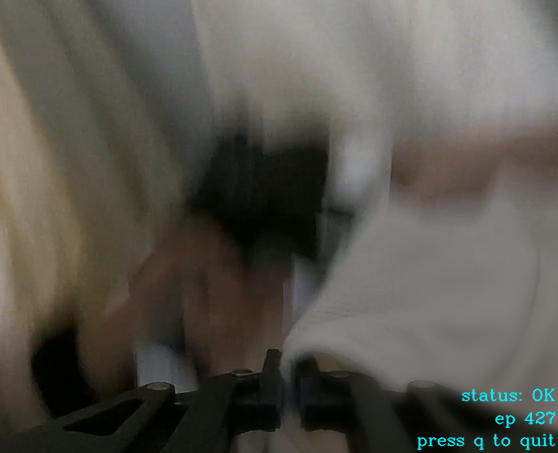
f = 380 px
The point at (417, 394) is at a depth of 79 mm.
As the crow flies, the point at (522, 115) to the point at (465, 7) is 223 mm.
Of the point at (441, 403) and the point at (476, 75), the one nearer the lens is the point at (441, 403).
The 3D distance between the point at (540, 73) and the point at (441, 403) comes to 711 mm.
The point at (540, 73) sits 537 mm from the camera.
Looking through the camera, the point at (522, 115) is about 582 mm away.
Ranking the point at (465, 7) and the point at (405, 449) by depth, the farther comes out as the point at (465, 7).
